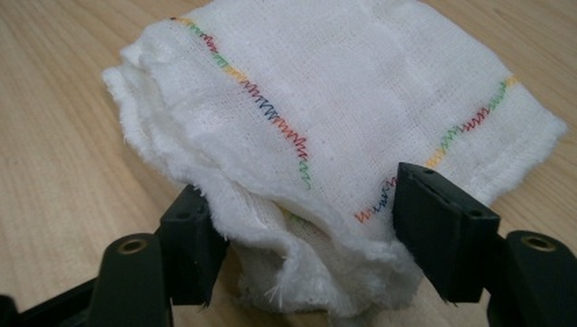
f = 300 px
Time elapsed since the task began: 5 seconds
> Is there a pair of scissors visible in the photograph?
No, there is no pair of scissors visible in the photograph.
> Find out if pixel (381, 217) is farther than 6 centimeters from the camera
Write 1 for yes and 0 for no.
1
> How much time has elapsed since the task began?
The time elapsed since the task began is 5 seconds.
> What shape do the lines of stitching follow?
A zigzag
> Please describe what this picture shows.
The picture shows a white cloth with multicoloured zigzag stitching between two black gripper fingers above a light wood-grain surface.
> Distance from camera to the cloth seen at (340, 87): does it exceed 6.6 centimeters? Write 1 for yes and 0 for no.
1
